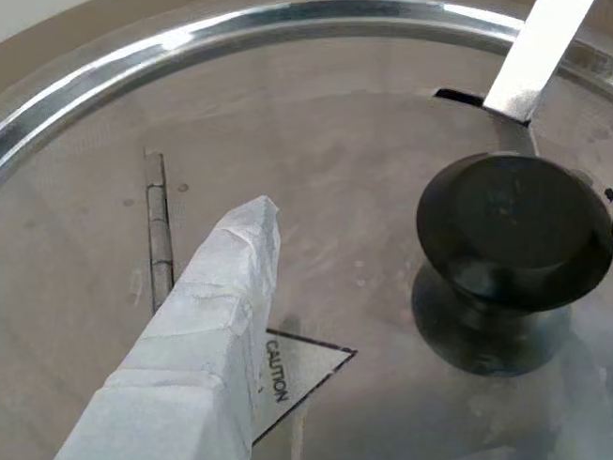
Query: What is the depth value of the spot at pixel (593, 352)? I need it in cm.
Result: 12.9 cm or so.
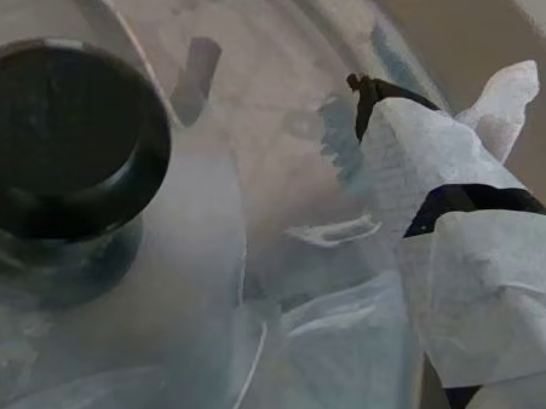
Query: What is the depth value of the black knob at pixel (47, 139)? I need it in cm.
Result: 13.0 cm or so.
